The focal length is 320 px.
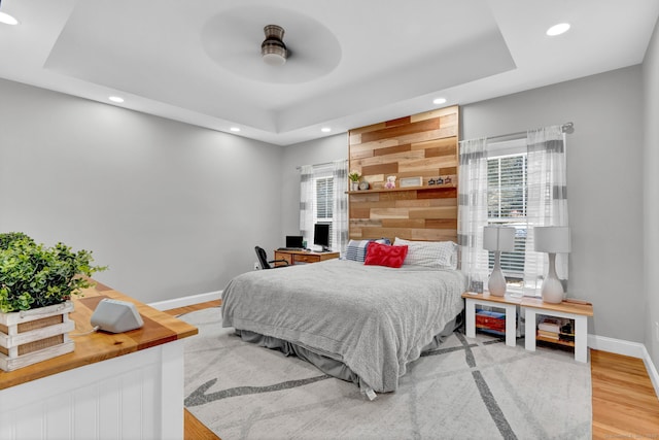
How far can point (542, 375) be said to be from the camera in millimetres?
2588

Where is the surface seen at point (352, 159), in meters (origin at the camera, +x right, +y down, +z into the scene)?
(0.36, -0.96, 5.11)

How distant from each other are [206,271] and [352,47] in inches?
146

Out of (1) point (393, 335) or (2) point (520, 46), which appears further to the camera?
(2) point (520, 46)

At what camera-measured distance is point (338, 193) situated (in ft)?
17.1

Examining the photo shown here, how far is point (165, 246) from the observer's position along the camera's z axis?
451 centimetres

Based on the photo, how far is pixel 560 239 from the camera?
3041 millimetres

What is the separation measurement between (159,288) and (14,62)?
284 cm

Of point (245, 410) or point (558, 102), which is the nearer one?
point (245, 410)

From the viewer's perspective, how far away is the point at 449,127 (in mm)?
4109

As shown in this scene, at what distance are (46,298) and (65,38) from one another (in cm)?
343

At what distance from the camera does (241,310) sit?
10.6 ft

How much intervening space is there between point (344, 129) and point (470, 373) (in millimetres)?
3746

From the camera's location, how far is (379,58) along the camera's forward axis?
3533 mm

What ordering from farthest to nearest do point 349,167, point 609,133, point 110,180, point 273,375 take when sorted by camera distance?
point 349,167
point 110,180
point 609,133
point 273,375

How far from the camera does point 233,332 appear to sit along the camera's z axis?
11.6 feet

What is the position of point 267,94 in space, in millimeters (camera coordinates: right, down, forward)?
(-869, -1753, 4531)

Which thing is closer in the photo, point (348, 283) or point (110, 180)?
point (348, 283)

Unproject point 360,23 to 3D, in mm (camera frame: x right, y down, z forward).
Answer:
(278, -1741, 2875)

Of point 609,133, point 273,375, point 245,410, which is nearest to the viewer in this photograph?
point 245,410

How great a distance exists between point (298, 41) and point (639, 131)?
3.27m

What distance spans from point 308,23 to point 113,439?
3061 mm

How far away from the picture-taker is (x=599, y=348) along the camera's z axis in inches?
124
